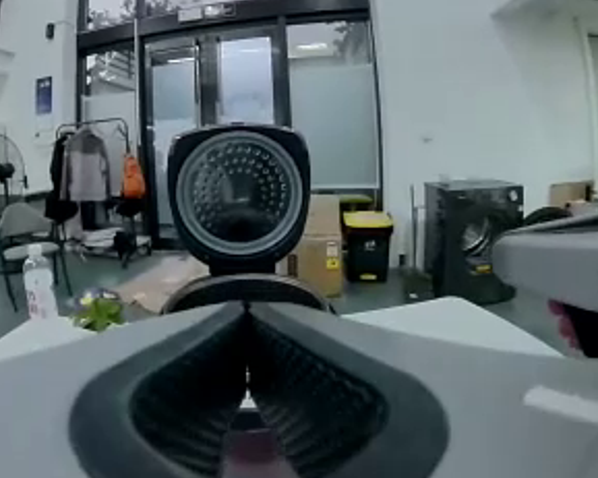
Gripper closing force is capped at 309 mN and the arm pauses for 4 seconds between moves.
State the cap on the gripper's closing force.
The gripper's closing force is capped at 309 mN.
Estimate depth: the lid at [236, 191]. (Unit: m)
Roughly 0.6 meters.
Please report the distance between the lens and the point at [272, 288]. (Unit: m)
0.6 meters or so.
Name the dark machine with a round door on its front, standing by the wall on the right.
A washing machine
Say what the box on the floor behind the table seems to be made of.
Cardboard
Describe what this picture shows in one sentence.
A gripper's grey jaws face a dark appliance with an open round lid on a white table, in a room with glass doors, a clothes rack, a bin and a front-loading washing machine.
